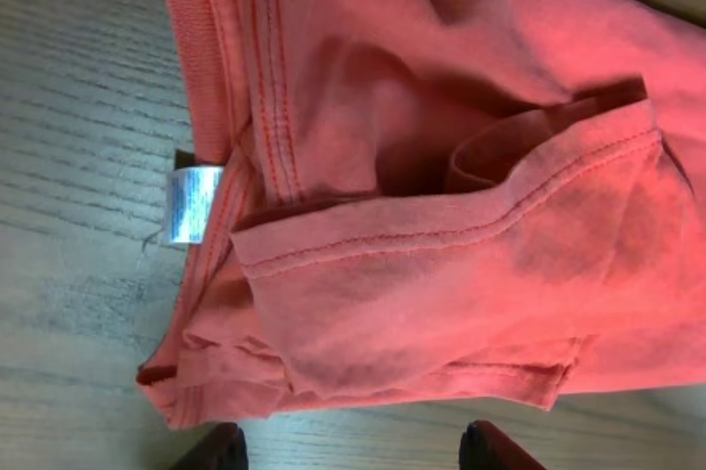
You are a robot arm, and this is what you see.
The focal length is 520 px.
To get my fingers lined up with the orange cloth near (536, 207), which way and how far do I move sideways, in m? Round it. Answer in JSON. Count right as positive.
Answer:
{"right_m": 0.07}
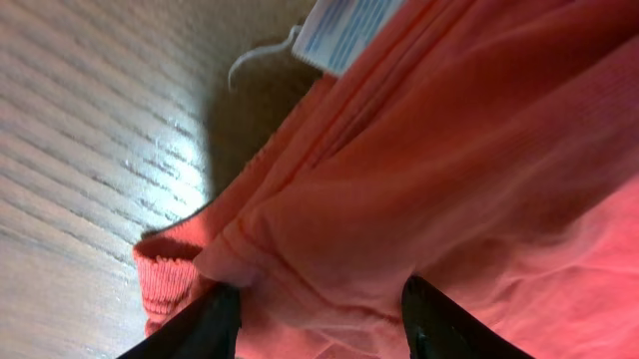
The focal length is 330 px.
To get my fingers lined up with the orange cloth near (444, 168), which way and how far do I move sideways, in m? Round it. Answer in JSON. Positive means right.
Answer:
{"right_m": 0.03}
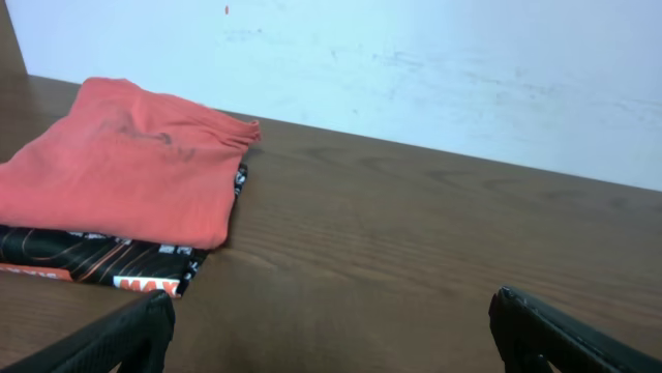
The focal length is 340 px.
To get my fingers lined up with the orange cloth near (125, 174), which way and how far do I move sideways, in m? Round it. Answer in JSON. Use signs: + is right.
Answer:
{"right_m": -0.19}
